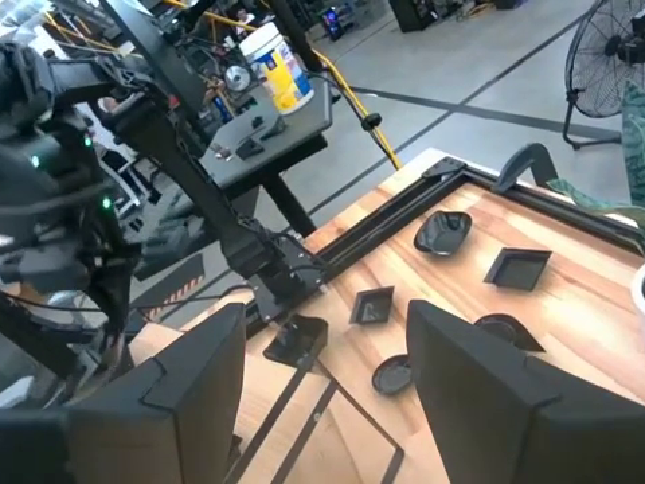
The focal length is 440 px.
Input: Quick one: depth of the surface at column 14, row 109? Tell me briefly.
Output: Approximately 32.5 cm.
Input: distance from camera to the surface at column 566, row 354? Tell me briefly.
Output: Somewhere near 45.7 cm.
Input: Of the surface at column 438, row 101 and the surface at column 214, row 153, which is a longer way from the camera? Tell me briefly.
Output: The surface at column 438, row 101, I'd say.
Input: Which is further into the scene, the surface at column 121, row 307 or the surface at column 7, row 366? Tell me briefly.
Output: The surface at column 7, row 366 is more distant.
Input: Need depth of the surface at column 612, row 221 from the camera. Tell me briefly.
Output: It's roughly 53.6 cm from the lens.
